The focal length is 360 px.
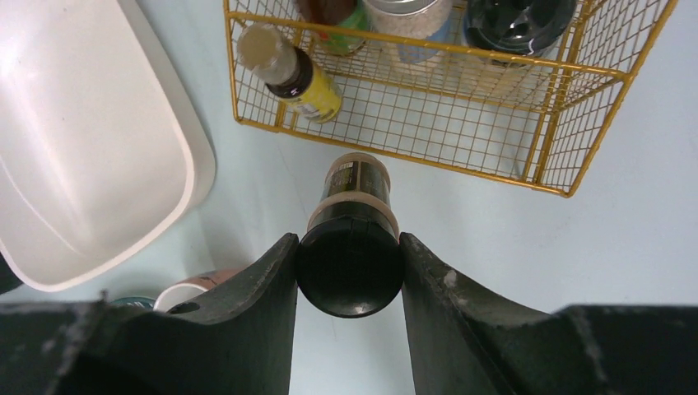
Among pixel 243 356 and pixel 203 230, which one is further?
pixel 203 230

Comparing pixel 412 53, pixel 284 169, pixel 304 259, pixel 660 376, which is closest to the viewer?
pixel 660 376

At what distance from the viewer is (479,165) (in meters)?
0.36

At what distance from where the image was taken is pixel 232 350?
0.203 ft

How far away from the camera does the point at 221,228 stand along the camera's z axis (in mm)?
428

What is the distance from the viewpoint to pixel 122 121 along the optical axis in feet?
1.46

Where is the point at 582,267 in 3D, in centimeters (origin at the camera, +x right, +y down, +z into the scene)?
(22.9, 6.8, 34.8)

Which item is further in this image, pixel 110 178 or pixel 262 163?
pixel 110 178

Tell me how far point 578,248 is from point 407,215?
0.559ft

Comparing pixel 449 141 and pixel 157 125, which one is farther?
pixel 157 125

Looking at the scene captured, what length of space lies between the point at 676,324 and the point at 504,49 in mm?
217

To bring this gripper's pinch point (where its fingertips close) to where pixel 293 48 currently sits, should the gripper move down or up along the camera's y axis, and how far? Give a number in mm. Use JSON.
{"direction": "up", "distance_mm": 109}

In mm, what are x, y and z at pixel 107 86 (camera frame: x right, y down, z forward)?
(-311, -143, 445)

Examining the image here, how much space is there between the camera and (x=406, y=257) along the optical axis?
0.13 metres

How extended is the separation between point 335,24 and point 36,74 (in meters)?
0.46

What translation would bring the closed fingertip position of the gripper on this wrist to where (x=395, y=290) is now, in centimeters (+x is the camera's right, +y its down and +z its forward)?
(1.6, 1.6, -2.3)

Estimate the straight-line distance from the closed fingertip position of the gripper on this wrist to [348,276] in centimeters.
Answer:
2.6

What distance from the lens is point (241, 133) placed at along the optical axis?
414 millimetres

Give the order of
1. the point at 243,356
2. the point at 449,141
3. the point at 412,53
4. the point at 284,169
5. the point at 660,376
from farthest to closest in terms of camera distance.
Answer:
the point at 284,169 > the point at 449,141 > the point at 412,53 > the point at 243,356 > the point at 660,376

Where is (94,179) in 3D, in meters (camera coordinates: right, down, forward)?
(-0.338, -0.025, 0.460)

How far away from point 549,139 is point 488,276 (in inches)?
5.87

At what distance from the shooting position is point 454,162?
1.202 ft

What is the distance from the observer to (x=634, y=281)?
0.34 metres

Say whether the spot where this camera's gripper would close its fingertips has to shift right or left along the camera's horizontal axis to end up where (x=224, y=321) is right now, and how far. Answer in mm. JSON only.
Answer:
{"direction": "left", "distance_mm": 21}

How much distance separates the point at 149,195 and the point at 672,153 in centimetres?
56.7

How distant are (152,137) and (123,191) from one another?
82 millimetres

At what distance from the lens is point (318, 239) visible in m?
0.12
